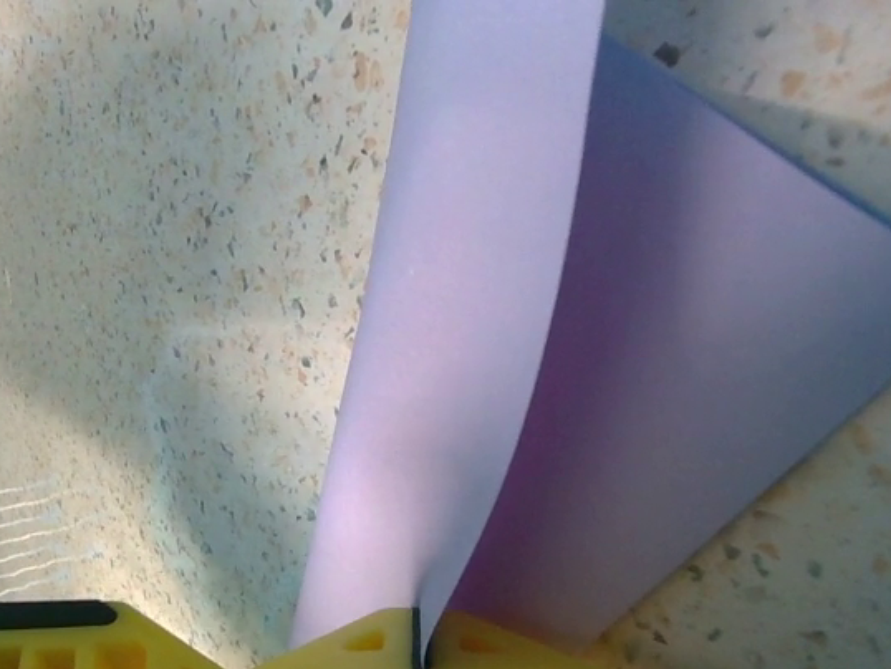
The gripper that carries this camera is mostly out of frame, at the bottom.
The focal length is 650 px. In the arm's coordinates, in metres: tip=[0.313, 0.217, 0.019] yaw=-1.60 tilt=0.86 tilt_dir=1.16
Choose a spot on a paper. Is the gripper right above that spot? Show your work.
Paper: at (737, 307)
Going straight down, the gripper lands at: (481, 616)
Offset right in the picture ~ 0.038 m
Offset up in the picture ~ 0.049 m
Picture right, in the arm's axes = (cos(yaw), sin(yaw)) = (cos(-1.60), sin(-1.60)) = (-0.029, -1.000)
Picture up, in the arm's axes = (-sin(yaw), cos(yaw)) = (1.000, -0.029)
Move = offset right * picture right + offset up * picture up = 0.038 * (-0.029, -1.000) + 0.049 * (1.000, -0.029) = (0.048, -0.039) m
New position = tip + move = (0.313, 0.217) + (0.048, -0.039) = (0.361, 0.178) m
Length of the move = sqrt(0.048**2 + (-0.039)**2) = 0.062 m
Lined up (within 0.02 m)? 0.062 >= 0.02, so no
